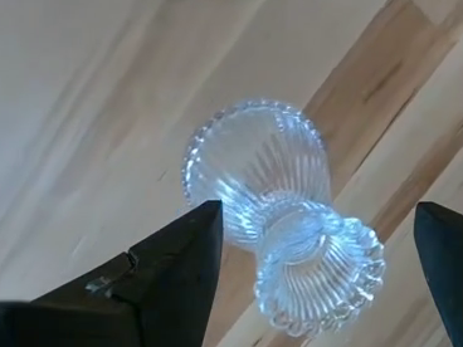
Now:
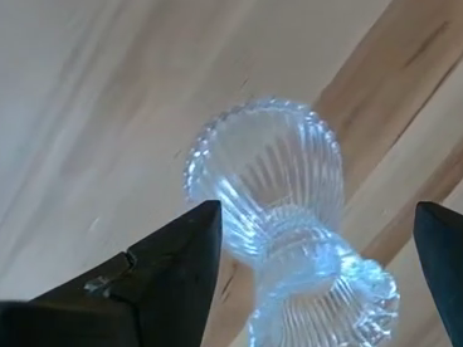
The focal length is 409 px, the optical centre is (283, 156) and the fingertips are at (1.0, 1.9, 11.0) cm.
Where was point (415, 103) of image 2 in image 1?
[376, 132]
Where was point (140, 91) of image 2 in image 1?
[127, 122]
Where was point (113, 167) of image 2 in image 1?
[102, 188]
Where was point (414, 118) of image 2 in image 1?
[375, 145]
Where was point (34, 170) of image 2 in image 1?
[26, 190]
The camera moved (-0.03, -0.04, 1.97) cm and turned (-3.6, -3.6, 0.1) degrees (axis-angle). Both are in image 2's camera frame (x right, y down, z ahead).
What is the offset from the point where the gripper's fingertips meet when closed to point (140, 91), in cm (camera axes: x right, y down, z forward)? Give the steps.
Same point in image 1: (127, 122)
Lens distortion: small
Without the rotation = (127, 122) rotated by (3.6, 3.6, -0.1) degrees = (155, 97)
Parallax in x = 155 - 140 = 15 px
Pixels from centre = 155 - 283 = -128 px
Depth = (focal length * move right - pixels from centre * move ahead) / parallax = (409 * (-0.03) - (-128) * 1.97) / 15 = (-12.27 - (-252.16)) / 15 = 239.89 / 15 = 16.0 cm
Right of the camera = (x - centre x) * depth / focal length = (140 - 283) * 16.0 / 409 = -5.6 cm
Down from the camera = (y - centre y) * depth / focal length = (91 - 156) * 16.0 / 409 = -2.5 cm
From the fingertips = (right, down, depth) - fingertips = (-5.6, -2.5, 16.0) - (1.0, 1.9, 11.0) = (-6.6, -4.4, 5.0) cm
Would the fingertips close on that exact spot? no
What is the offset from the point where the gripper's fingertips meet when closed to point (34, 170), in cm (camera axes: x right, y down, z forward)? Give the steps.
Same point in image 1: (26, 190)
Lens distortion: small
Without the rotation = (26, 190) rotated by (3.6, 3.6, -0.1) degrees = (61, 164)
Parallax in x = 61 - 34 = 27 px
Pixels from centre = 61 - 283 = -222 px
Depth = (focal length * move right - pixels from centre * move ahead) / parallax = (409 * (-0.03) - (-222) * 1.97) / 27 = (-12.27 - (-437.34)) / 27 = 425.07 / 27 = 15.7 cm
Right of the camera = (x - centre x) * depth / focal length = (34 - 283) * 15.7 / 409 = -9.6 cm
Down from the camera = (y - centre y) * depth / focal length = (170 - 156) * 15.7 / 409 = 0.5 cm
From the fingertips = (right, down, depth) - fingertips = (-9.6, 0.5, 15.7) - (1.0, 1.9, 11.0) = (-10.6, -1.4, 4.7) cm
Would the fingertips close on that exact spot? no
